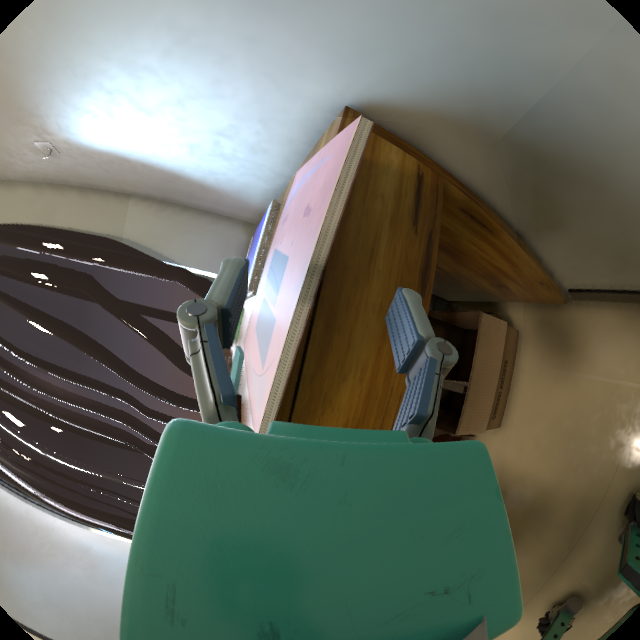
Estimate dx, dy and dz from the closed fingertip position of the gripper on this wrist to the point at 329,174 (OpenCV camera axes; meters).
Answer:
(0.005, -0.088, 0.029)

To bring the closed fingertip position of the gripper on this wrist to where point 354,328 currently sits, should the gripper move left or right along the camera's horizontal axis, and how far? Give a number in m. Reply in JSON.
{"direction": "right", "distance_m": 0.029}

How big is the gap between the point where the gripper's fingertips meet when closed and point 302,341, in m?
0.084

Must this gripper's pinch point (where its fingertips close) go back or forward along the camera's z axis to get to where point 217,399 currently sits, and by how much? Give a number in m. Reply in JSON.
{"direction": "back", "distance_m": 0.064}

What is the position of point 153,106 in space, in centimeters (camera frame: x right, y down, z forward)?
(-22.3, -28.6, 21.0)

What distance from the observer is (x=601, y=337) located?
0.382 meters

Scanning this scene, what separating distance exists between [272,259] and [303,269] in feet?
0.432

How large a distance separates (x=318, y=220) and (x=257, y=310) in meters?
0.164

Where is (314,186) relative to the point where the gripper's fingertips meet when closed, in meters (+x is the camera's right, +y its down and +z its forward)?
(-0.005, -0.095, 0.058)

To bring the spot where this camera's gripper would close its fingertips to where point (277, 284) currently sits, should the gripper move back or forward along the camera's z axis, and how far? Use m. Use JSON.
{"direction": "forward", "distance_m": 0.092}

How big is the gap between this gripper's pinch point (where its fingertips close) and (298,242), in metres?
0.077

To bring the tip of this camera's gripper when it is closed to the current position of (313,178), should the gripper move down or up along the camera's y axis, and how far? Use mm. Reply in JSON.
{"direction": "up", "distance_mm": 109}

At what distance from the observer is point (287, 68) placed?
164 mm

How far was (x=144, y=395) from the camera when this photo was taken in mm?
705

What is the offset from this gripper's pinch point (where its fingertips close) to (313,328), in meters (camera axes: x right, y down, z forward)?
(-0.006, 0.017, 0.082)

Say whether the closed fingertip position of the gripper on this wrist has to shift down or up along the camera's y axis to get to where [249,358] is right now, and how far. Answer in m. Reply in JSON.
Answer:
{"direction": "down", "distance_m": 0.052}

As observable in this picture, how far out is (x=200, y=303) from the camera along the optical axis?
0.086 metres

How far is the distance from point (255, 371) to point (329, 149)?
201 mm

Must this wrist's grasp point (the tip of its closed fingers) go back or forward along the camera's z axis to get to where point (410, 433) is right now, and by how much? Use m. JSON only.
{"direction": "back", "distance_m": 0.056}

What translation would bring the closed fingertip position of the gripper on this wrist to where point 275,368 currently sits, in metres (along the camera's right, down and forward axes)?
(-0.030, 0.042, 0.040)
